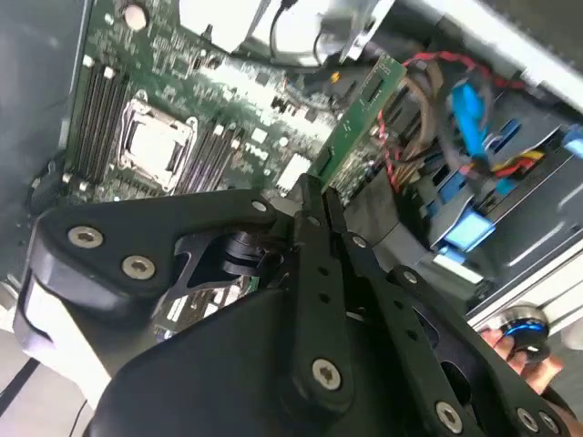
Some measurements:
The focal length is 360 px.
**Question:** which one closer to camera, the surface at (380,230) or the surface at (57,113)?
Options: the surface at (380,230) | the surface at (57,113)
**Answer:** the surface at (380,230)

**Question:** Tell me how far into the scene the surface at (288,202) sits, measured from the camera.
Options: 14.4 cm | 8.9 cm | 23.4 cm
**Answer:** 14.4 cm

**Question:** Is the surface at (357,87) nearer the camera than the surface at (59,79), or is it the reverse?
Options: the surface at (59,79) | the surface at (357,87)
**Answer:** the surface at (357,87)

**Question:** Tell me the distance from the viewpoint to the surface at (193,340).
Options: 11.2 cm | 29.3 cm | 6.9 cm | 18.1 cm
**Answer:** 6.9 cm

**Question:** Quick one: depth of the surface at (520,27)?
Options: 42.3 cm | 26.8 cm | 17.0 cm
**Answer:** 17.0 cm

